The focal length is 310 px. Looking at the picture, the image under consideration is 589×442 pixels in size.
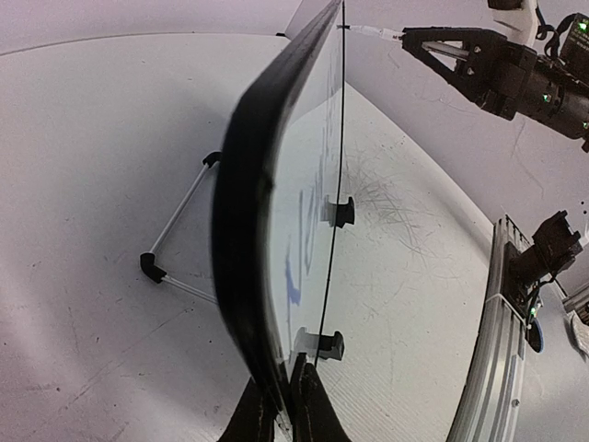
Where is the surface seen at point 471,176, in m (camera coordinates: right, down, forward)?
(0.435, -0.091, 0.647)

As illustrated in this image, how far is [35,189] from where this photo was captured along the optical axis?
0.211m

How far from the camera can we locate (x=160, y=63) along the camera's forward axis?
41.2 cm

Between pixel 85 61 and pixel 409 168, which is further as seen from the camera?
pixel 409 168

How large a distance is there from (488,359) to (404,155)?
40.6cm

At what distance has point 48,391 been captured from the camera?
135 millimetres

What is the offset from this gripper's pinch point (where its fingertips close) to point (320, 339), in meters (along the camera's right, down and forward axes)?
(0.026, 0.044, 0.136)

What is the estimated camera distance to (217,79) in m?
0.449

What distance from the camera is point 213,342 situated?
21.3 centimetres

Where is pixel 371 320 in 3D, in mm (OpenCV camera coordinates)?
(84, 104, 290)

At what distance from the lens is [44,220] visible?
201mm

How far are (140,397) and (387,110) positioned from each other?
755 mm

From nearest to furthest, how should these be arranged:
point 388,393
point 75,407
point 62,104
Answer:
1. point 75,407
2. point 388,393
3. point 62,104

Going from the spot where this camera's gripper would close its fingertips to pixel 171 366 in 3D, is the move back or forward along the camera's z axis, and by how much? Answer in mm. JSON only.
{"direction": "forward", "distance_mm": 94}

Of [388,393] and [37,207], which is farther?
[388,393]

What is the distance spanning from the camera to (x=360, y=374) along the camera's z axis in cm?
24.7

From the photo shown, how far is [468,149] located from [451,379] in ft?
1.756

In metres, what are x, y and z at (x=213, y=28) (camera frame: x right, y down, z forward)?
(-0.164, -0.417, 0.602)

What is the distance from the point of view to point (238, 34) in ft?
2.039

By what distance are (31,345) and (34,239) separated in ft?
0.274

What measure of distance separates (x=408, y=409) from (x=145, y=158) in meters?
0.352

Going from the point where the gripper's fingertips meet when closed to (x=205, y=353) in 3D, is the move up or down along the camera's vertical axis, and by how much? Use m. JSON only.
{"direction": "down", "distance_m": 0.047}

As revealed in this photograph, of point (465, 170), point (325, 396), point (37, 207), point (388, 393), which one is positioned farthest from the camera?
point (465, 170)

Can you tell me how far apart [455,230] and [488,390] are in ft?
0.943

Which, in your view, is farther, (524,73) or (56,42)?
(56,42)

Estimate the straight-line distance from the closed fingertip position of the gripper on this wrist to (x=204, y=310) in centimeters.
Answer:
14.7

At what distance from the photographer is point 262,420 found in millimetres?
66
